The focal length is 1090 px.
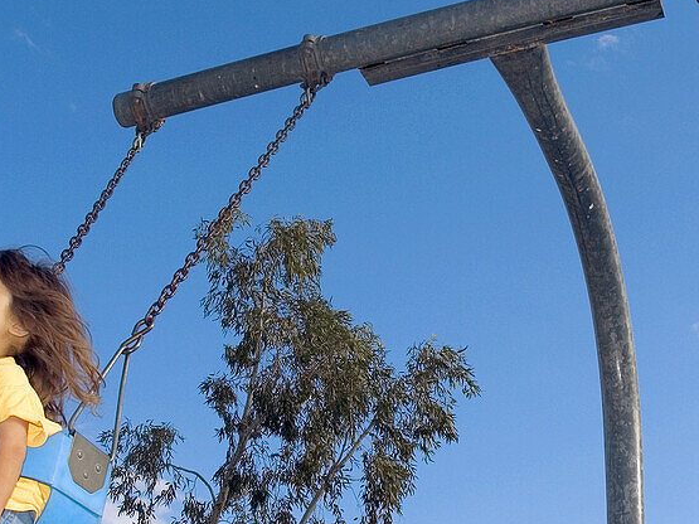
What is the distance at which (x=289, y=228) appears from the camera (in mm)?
18569

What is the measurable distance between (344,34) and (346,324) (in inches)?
537

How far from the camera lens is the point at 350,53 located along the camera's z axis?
470cm

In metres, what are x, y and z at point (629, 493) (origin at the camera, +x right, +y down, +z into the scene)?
(1.09, 0.90, 4.14)

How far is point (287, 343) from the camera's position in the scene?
18088 mm

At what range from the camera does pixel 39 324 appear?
3.79m

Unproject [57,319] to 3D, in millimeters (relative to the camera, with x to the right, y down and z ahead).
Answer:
(-976, 198, 3826)

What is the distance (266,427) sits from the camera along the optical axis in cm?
1805

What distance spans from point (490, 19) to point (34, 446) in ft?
7.81

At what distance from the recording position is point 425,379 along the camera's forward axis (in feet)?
59.9

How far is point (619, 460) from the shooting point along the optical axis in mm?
4238

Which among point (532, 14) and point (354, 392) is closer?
point (532, 14)

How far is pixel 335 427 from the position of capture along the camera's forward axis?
18.0 metres

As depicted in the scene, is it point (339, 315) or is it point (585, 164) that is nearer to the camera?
point (585, 164)

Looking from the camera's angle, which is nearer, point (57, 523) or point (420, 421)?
point (57, 523)

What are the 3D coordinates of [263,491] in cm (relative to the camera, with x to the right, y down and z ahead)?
(-138, 373, 1781)

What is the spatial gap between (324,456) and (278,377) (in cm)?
150

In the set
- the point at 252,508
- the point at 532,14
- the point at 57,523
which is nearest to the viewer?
the point at 57,523

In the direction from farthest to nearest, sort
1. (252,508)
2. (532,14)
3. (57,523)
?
(252,508) > (532,14) > (57,523)

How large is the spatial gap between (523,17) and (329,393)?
1397 cm

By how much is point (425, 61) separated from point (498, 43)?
1.14 ft

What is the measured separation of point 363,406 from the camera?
17981mm

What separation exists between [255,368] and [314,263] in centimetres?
201
